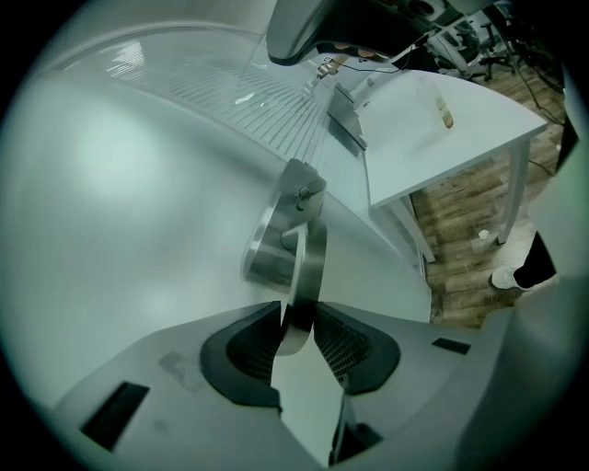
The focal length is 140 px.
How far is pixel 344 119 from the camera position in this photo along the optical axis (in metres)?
0.532

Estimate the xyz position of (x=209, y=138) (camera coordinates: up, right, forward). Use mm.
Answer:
(193, -175, 216)

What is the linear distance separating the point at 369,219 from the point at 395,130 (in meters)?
0.433

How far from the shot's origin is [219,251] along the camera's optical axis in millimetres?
184

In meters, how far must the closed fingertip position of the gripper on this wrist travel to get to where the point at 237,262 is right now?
0.129

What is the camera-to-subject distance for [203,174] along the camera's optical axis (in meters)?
0.197

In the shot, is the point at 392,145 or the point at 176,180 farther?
the point at 392,145

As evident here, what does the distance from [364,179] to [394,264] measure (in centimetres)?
36.3

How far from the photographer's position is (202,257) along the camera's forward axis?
170 millimetres

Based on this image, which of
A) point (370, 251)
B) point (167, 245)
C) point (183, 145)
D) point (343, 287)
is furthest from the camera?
point (370, 251)

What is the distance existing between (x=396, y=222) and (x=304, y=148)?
21.63 inches

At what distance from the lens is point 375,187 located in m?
0.426

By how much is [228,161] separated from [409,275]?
80.2 centimetres

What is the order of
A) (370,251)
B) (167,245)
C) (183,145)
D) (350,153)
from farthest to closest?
(350,153) → (370,251) → (183,145) → (167,245)

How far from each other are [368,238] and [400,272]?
0.271 meters

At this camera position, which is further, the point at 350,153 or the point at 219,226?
the point at 350,153

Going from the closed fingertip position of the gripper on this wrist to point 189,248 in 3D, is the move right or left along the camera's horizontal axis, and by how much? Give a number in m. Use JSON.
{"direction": "left", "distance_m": 0.156}

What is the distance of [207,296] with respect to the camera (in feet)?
0.519

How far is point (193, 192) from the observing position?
18.2 cm

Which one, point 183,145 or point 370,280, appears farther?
point 370,280

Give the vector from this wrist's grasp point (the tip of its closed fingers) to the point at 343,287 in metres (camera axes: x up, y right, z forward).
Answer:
(-0.066, 0.098, 0.188)

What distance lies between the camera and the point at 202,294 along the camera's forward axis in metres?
0.156

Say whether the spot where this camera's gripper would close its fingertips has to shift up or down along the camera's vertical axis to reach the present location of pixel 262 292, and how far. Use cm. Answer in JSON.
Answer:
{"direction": "down", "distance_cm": 3.4}

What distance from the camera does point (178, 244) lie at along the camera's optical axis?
154mm

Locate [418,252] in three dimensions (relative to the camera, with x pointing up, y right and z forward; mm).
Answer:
(-107, 746, 696)

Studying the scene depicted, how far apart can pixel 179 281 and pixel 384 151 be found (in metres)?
0.707

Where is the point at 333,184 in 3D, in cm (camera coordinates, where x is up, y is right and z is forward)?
(14.7, 10.4, 37.9)
